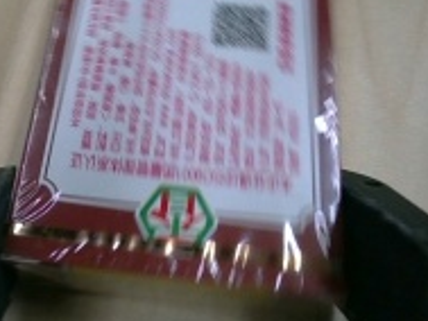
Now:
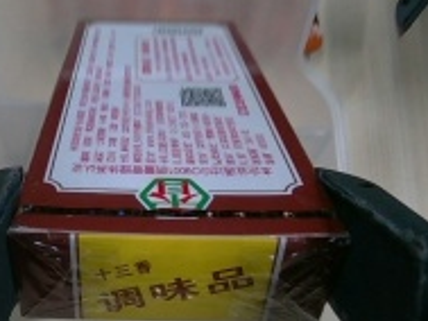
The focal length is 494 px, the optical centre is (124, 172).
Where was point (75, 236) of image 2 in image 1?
moved
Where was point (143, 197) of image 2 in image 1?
moved
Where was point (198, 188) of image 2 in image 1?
moved
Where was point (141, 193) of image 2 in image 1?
moved
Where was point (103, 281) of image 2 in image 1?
moved
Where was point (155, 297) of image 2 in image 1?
moved
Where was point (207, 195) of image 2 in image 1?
moved
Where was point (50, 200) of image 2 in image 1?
on the gripper
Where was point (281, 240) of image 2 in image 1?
moved
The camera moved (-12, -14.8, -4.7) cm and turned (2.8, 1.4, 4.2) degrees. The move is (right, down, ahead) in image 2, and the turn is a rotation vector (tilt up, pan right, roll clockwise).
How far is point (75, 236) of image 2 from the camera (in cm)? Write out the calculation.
Match in image 1: it moved, so can't triangulate
Depth by eye ≈ 8.2 cm
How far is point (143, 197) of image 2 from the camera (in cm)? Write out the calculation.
Match in image 1: it moved, so can't triangulate
Depth by eye ≈ 8.8 cm
